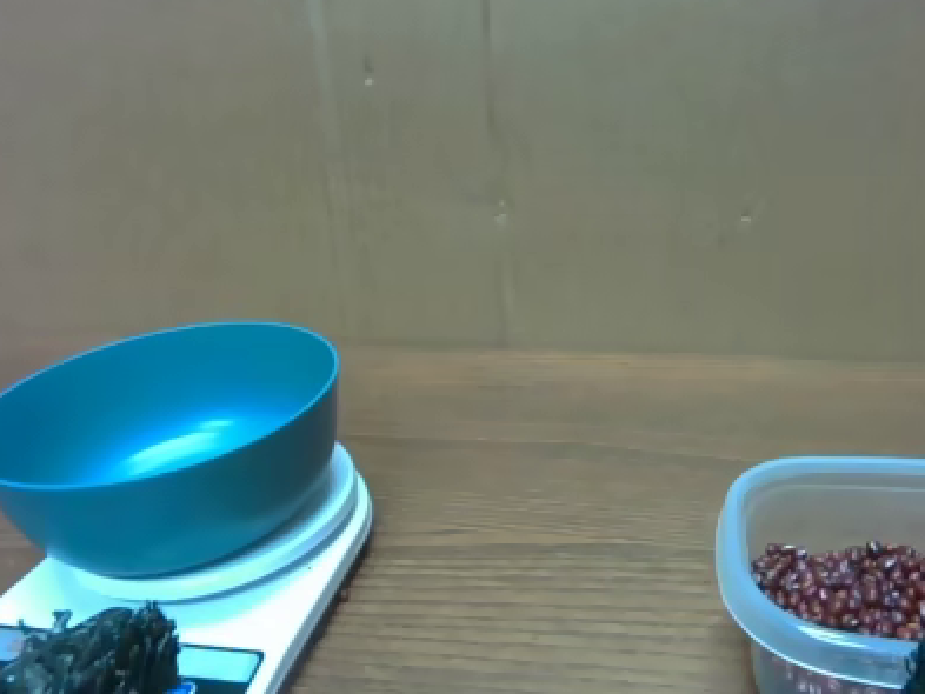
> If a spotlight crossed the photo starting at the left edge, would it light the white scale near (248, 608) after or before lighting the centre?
before
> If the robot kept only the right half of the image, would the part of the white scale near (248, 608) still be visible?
no
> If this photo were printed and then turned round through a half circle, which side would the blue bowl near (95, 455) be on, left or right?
right
